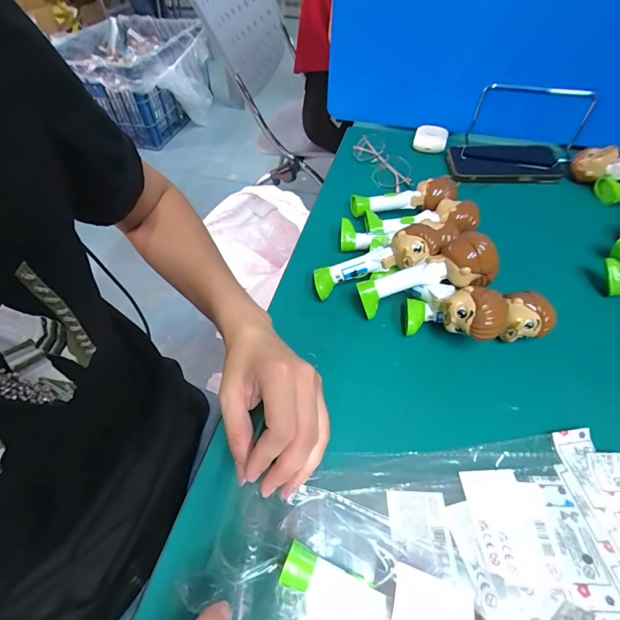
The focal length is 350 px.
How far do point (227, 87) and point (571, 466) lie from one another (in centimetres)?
281.6

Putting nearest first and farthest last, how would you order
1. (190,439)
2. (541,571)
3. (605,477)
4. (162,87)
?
(541,571) → (605,477) → (190,439) → (162,87)

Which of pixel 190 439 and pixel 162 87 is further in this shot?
pixel 162 87

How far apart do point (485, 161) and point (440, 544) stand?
57.7 cm

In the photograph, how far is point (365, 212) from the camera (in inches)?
16.36

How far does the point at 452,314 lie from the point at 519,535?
0.158 m

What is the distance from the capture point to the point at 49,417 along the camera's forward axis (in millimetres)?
198

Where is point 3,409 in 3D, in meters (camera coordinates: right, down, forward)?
(-0.153, 0.049, 0.170)

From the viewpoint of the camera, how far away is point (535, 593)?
0.724 ft

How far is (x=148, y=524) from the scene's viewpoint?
297 mm

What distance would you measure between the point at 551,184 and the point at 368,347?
380 mm

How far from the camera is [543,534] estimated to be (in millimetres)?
239

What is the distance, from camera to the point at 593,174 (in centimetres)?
46.0

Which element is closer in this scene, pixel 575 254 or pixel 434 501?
pixel 434 501

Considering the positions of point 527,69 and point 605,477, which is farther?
point 527,69

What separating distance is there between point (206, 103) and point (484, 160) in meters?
2.279

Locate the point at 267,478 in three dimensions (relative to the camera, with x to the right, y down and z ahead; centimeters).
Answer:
(-2.7, 10.5, 21.9)

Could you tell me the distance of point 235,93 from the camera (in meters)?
2.365

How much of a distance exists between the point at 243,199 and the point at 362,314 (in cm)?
65.0

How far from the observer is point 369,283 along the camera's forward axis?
326mm

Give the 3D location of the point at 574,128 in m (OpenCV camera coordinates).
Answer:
(0.386, -0.266, 0.517)

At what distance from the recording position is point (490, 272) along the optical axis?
31.9 centimetres

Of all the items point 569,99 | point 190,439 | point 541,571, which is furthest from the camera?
point 569,99
